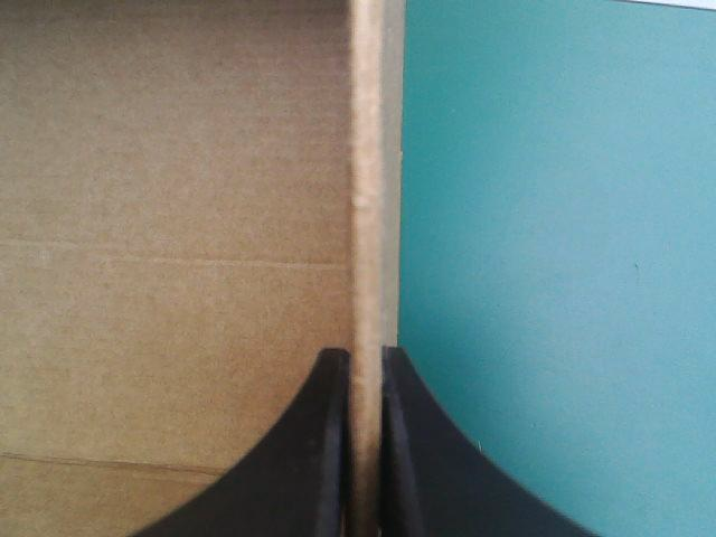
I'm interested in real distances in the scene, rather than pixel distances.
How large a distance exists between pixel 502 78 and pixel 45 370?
37.4 centimetres

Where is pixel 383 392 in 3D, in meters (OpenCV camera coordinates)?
(0.005, 0.026, 0.098)

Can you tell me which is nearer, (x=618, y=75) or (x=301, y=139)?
(x=301, y=139)

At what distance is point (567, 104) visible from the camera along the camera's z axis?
1.376 feet

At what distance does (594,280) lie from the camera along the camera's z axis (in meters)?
0.37

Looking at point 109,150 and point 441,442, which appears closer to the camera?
point 441,442

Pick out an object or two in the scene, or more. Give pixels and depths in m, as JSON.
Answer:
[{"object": "cover", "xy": [179, 168], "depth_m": 0.187}]

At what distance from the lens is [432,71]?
1.516 feet

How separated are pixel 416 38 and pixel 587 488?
1.190 feet

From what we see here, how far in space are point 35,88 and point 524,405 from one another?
32.0 centimetres

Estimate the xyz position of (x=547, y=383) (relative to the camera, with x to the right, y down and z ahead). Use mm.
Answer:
(124, 92, 362)

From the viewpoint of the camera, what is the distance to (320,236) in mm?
185

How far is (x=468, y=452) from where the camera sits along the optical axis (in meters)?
0.08

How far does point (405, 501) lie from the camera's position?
2.64 inches

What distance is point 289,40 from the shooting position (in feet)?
0.57

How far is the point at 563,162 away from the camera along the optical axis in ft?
1.33

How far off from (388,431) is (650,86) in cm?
40.6
